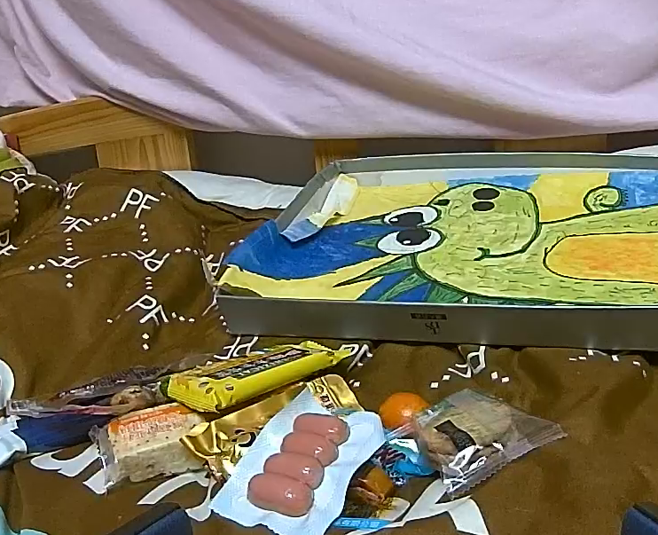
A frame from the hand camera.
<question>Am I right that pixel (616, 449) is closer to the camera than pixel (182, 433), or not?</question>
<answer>yes</answer>
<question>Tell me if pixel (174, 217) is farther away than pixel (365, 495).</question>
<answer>yes</answer>
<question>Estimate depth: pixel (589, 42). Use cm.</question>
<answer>58.2 centimetres</answer>
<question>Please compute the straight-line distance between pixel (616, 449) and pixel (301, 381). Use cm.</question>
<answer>18.5 centimetres</answer>
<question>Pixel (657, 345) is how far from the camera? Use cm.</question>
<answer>36.6 centimetres</answer>
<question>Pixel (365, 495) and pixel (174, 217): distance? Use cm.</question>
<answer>38.5 centimetres</answer>
